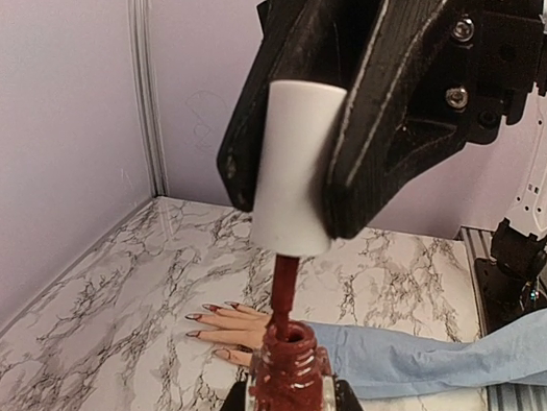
1. Depth of point (524, 211) from the viewer? Roughly is fine. Tell me briefly.
Looks like 39 cm.
2. what depth is the nails at (195, 317) at
Roughly is fine. Tell me briefly.
Looks like 48 cm.
3. Could you figure out which of point (117, 44) and the white cylindrical cap at (292, 170) is farther away? Tell me briefly.
Point (117, 44).
4. what is distance of point (283, 404) to the camera
Roughly is fine. Tell me briefly.
Roughly 7 cm from the viewpoint.
